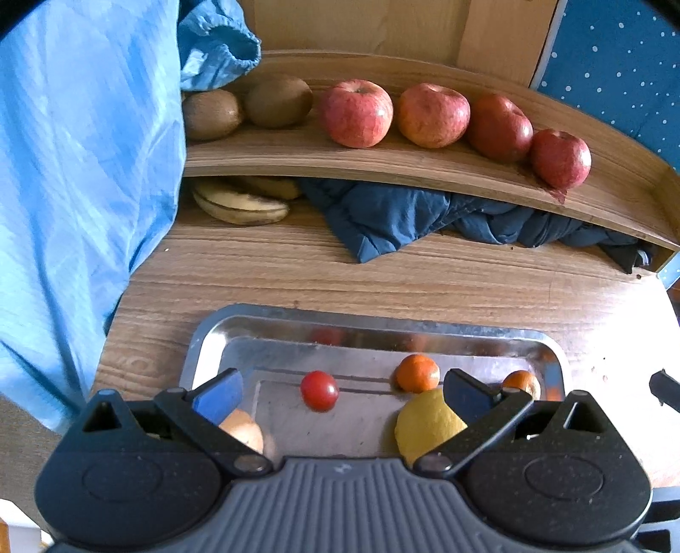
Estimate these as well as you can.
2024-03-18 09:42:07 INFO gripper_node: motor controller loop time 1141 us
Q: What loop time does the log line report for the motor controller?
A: 1141 us
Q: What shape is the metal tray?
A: It is a rectangle with rounded corners.
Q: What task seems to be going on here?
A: Sorting or picking up fruit
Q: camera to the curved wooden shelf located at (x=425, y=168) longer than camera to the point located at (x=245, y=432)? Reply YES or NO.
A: YES.
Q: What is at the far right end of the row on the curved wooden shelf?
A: A red apple
